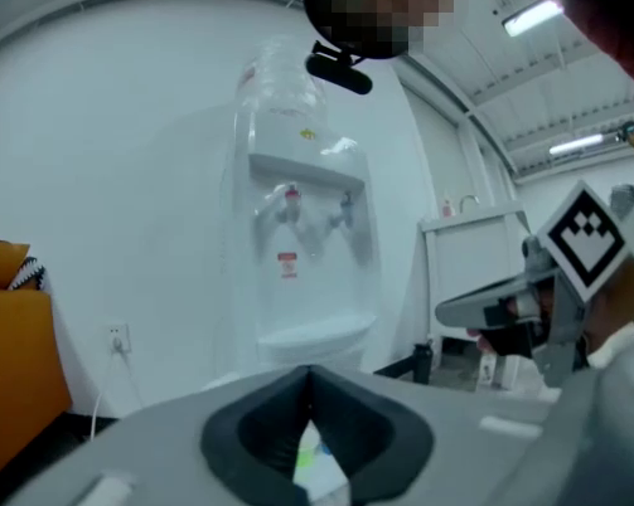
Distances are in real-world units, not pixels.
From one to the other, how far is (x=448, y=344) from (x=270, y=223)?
1.302 m

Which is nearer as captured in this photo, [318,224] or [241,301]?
[241,301]

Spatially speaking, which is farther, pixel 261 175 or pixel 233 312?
pixel 261 175

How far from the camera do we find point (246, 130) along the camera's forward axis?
27.8cm

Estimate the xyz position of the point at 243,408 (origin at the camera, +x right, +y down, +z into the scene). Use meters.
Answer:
(-0.027, 0.058, 0.054)

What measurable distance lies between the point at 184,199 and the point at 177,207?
3.4 cm

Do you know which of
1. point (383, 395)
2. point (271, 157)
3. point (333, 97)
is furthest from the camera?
point (333, 97)

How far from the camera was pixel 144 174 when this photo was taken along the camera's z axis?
46.2cm

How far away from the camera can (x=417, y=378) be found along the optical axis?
70.5cm

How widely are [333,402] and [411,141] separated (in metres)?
1.440

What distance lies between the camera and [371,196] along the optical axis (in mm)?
417

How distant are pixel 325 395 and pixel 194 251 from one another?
57.2 centimetres

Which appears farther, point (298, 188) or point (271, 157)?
point (298, 188)

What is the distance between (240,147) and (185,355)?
0.570 m

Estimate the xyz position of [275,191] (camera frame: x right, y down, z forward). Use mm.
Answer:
(-71, -107, 321)

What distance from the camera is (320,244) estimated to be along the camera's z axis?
1.185ft

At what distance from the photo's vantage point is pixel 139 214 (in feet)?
1.463

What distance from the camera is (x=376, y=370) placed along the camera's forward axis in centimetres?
75.4

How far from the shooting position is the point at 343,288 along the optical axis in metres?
0.373

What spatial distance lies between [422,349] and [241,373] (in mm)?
789

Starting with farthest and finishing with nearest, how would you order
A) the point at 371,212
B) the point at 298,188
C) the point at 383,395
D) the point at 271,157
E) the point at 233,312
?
the point at 371,212 → the point at 298,188 → the point at 271,157 → the point at 233,312 → the point at 383,395

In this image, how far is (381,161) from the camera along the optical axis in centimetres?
91.7

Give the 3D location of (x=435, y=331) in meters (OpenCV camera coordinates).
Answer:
(0.656, 0.416, 0.905)
